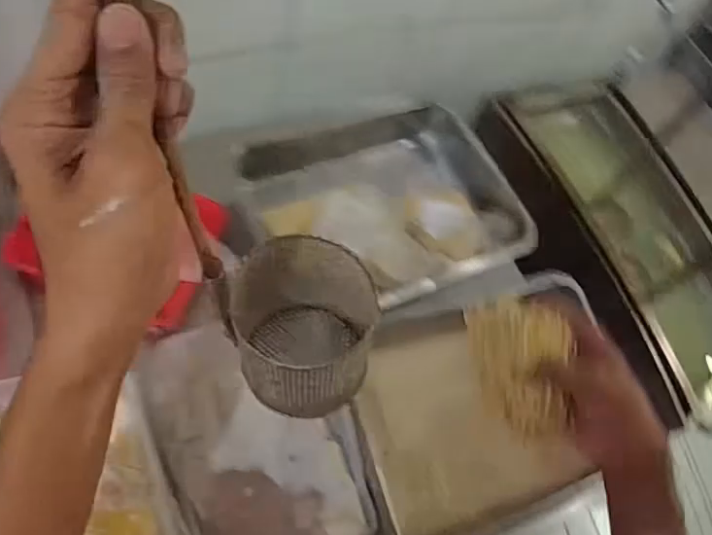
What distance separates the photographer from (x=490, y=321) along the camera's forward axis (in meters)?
0.44

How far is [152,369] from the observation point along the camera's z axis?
53.7 cm

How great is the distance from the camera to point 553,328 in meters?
0.42

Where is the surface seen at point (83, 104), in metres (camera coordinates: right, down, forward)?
(-0.092, -0.059, 0.187)

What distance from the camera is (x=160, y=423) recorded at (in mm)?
515

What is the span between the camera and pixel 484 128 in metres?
2.13

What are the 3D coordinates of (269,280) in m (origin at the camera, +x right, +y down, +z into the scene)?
(-0.068, 0.010, 0.471)

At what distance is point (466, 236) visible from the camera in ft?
2.39

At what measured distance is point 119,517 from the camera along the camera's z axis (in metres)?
0.45

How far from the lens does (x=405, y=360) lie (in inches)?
24.78

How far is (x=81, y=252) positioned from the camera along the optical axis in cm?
19.0
